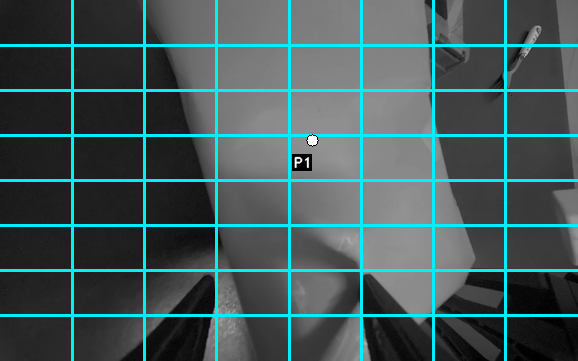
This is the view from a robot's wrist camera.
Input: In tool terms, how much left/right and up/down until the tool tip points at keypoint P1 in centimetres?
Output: 1.1 centimeters to the right and 6.4 centimeters up.
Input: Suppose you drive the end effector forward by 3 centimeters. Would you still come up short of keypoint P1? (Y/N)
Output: N
